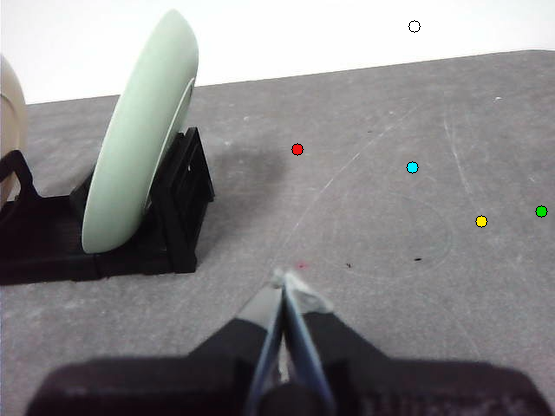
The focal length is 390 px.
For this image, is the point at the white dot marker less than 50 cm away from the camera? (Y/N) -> N
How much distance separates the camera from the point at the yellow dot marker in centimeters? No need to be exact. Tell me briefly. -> 33 cm, roughly.
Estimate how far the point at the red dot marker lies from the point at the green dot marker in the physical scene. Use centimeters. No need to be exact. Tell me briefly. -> Around 26 cm, point to point.
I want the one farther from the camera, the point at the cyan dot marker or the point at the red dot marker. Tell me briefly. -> The point at the red dot marker is further away.
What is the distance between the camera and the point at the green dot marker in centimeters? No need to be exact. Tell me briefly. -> Roughly 33 cm.
